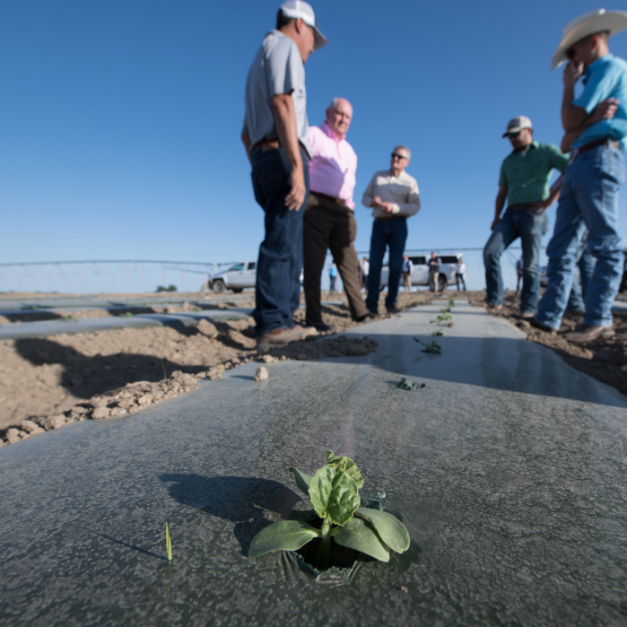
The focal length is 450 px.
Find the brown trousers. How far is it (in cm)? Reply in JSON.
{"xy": [341, 245], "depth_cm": 368.5}
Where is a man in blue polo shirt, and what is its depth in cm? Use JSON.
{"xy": [590, 170], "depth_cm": 279.4}
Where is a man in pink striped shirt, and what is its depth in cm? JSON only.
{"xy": [331, 213], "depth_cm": 348.2}
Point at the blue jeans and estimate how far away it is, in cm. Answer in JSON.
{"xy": [278, 241], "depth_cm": 252.8}
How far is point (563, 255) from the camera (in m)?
3.119
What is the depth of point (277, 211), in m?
2.524
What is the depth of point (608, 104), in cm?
273.2
